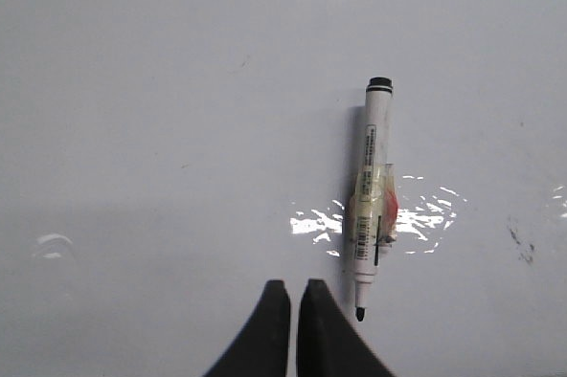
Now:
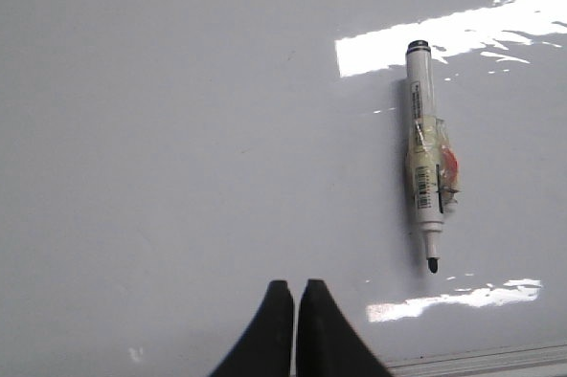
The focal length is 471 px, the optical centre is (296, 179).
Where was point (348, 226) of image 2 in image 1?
[284, 259]
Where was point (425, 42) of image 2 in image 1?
[388, 81]
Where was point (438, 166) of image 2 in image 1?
[380, 217]
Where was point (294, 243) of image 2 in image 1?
[228, 272]
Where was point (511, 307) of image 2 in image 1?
[423, 348]
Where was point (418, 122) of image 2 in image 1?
[367, 170]
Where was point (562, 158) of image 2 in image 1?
[495, 211]
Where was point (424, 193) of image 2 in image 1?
[363, 245]
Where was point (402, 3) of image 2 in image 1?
[371, 18]
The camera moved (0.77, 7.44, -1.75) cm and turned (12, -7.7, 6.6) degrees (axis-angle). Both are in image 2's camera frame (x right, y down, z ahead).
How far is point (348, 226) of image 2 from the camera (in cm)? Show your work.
Match in image 1: (284, 259)
Lens distortion: small
Without the rotation = (284, 259) rotated by (-12, 7.7, -6.6) degrees = (365, 364)
Parallax in y = 364 - 226 = 138 px
Pixels from centre = 364 - 179 = 185 px
Depth = (focal length * move down - pixels from centre * move ahead) / parallax = (471 * 7.44 - 185 * (-1.75)) / 138 = (3504.24 - (-323.75)) / 138 = 3827.99 / 138 = 27.7 cm
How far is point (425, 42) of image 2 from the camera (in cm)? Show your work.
Match in image 1: (388, 81)
Lens distortion: small
Without the rotation = (388, 81) rotated by (-12, 7.7, -6.6) degrees = (446, 166)
Parallax in y = 166 - 42 = 124 px
Pixels from centre = 166 - 179 = -13 px
Depth = (focal length * move down - pixels from centre * move ahead) / parallax = (471 * 7.44 - (-13) * (-1.75)) / 124 = (3504.24 - 22.75) / 124 = 3481.49 / 124 = 28.1 cm
